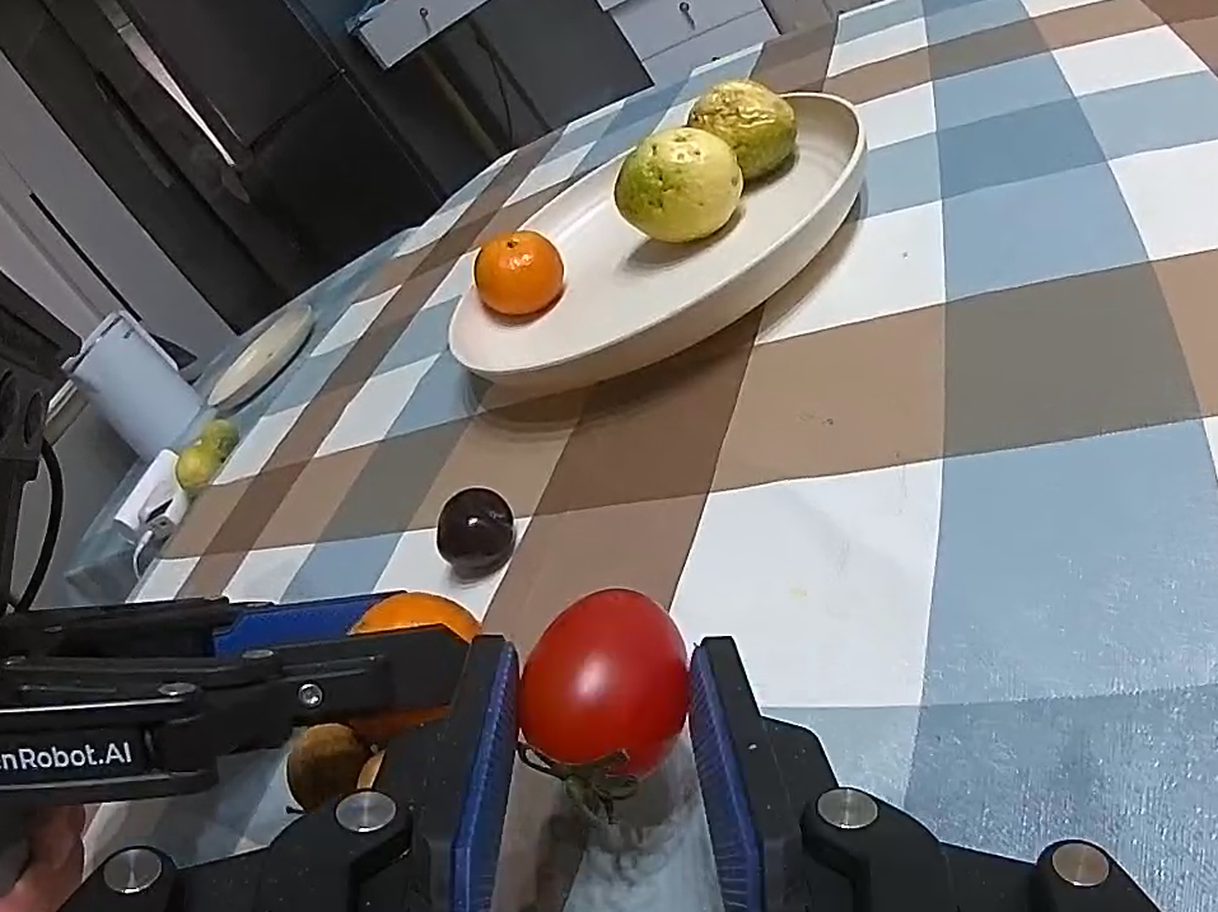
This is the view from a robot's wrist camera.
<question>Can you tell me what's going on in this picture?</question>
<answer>A robotic gripper holds a red tomato over a table with a checked cloth, where an oval plate carries an orange citrus fruit and two yellow-green fruits, with a small dark round fruit nearby.</answer>
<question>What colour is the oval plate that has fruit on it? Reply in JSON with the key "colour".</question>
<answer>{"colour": "cream"}</answer>
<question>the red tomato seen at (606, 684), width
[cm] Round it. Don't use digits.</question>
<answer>three centimetres</answer>
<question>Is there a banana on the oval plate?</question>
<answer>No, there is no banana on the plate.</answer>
